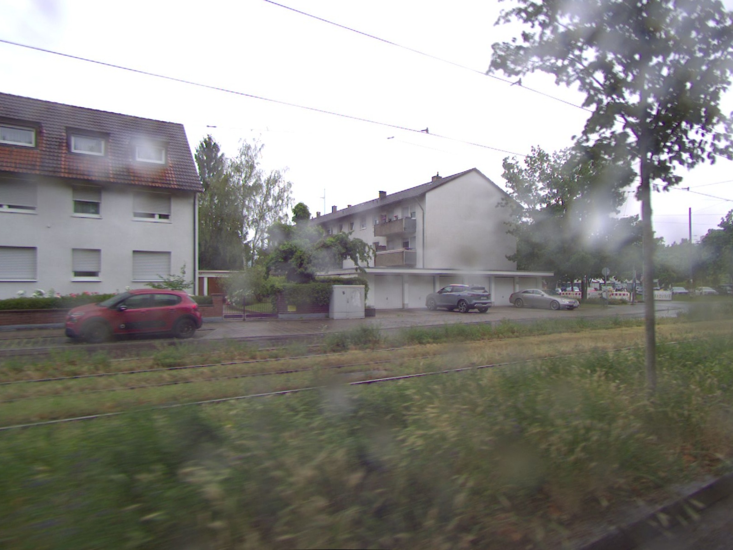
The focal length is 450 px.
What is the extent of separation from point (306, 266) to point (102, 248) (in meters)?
9.69

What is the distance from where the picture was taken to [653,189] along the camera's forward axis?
4973mm

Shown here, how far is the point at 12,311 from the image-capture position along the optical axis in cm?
1478

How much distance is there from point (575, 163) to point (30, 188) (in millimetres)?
22280

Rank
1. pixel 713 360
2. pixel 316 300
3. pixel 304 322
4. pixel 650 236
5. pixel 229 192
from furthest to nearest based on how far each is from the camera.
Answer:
pixel 650 236, pixel 229 192, pixel 316 300, pixel 304 322, pixel 713 360

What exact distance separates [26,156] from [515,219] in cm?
3299

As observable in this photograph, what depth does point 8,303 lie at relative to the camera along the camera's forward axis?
48.9 feet

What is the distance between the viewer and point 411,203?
40.6 metres

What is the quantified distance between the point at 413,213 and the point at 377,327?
28502 mm

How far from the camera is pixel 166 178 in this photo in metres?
22.0

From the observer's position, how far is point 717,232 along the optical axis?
180 feet

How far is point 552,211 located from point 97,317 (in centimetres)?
3534

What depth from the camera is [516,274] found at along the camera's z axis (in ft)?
120

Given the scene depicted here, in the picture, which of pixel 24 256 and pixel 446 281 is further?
pixel 446 281

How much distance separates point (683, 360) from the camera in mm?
6781

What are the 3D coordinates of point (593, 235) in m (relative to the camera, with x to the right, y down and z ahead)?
(18.09, -2.99, 37.09)

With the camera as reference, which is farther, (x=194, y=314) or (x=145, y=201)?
(x=145, y=201)

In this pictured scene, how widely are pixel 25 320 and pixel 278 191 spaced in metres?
29.0

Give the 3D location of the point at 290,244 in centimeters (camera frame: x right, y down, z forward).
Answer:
(-377, -142, 2215)

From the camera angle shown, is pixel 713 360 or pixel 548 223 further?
pixel 548 223

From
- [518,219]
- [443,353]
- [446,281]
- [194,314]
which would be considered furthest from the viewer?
[518,219]

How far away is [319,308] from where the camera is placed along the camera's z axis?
21269 millimetres

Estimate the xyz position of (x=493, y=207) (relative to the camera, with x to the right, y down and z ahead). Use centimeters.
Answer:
(1194, -609, 4335)
